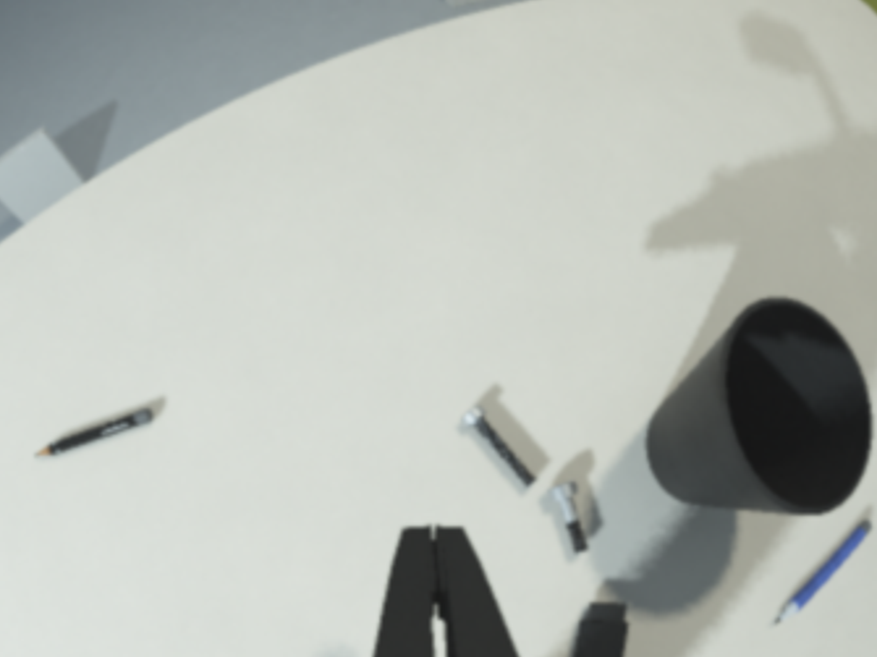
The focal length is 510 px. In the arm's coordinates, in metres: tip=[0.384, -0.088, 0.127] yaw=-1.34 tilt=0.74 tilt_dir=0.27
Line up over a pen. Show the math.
Pen: at (825, 571)
Spot straight below the gripper: (421, 537)
Gap right in the image ~ 0.239 m
Gap up in the image ~ -0.042 m
Image right, in the arm's axes = (cos(yaw), sin(yaw)) = (cos(-1.34), sin(-1.34)) = (0.229, -0.973)
Image up, in the arm's axes = (-sin(yaw), cos(yaw)) = (0.973, 0.229)
Move = gap right * image right + gap up * image up = 0.239 * (0.229, -0.973) + (-0.042) * (0.973, 0.229) = (0.014, -0.242) m
New position = tip + move = (0.384, -0.088) + (0.014, -0.242) = (0.398, -0.330) m
Length of the move = sqrt(0.014**2 + (-0.242)**2) = 0.242 m
Lined up before the move (within 0.02 m)? 0.242 >= 0.02, so no
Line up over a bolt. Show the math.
Bolt: at (498, 443)
Spot straight below the gripper: (421, 537)
Gap right in the image ~ 0.037 m
Gap up in the image ~ 0.045 m
Image right, in the arm's axes = (cos(yaw), sin(yaw)) = (cos(-1.34), sin(-1.34)) = (0.229, -0.973)
Image up, in the arm's axes = (-sin(yaw), cos(yaw)) = (0.973, 0.229)
Move = gap right * image right + gap up * image up = 0.037 * (0.229, -0.973) + 0.045 * (0.973, 0.229) = (0.052, -0.026) m
New position = tip + move = (0.384, -0.088) + (0.052, -0.026) = (0.436, -0.114) m
Length of the move = sqrt(0.052**2 + (-0.026)**2) = 0.058 m
Lined up before the move (within 0.02 m)? 0.058 >= 0.02, so no
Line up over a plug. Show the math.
Plug: at (600, 645)
Spot straight below the gripper: (421, 537)
Gap right in the image ~ 0.085 m
Gap up in the image ~ -0.056 m
Image right, in the arm's axes = (cos(yaw), sin(yaw)) = (cos(-1.34), sin(-1.34)) = (0.229, -0.973)
Image up, in the arm's axes = (-sin(yaw), cos(yaw)) = (0.973, 0.229)
Move = gap right * image right + gap up * image up = 0.085 * (0.229, -0.973) + (-0.056) * (0.973, 0.229) = (-0.035, -0.096) m
New position = tip + move = (0.384, -0.088) + (-0.035, -0.096) = (0.349, -0.184) m
Length of the move = sqrt((-0.035)**2 + (-0.096)**2) = 0.102 m
Lined up before the move (within 0.02 m)? 0.102 >= 0.02, so no
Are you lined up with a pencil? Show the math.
Pencil: at (98, 433)
Spot straight below the gripper: (421, 537)
Gap right in the image ~ -0.176 m
Gap up in the image ~ 0.046 m
Image right, in the arm's axes = (cos(yaw), sin(yaw)) = (cos(-1.34), sin(-1.34)) = (0.229, -0.973)
Image up, in the arm's axes = (-sin(yaw), cos(yaw)) = (0.973, 0.229)
Move = gap right * image right + gap up * image up = -0.176 * (0.229, -0.973) + 0.046 * (0.973, 0.229) = (0.004, 0.182) m
New position = tip + move = (0.384, -0.088) + (0.004, 0.182) = (0.388, 0.094) m
Length of the move = sqrt(0.004**2 + 0.182**2) = 0.182 m
Lined up (within 0.02 m)? 0.182 >= 0.02, so no
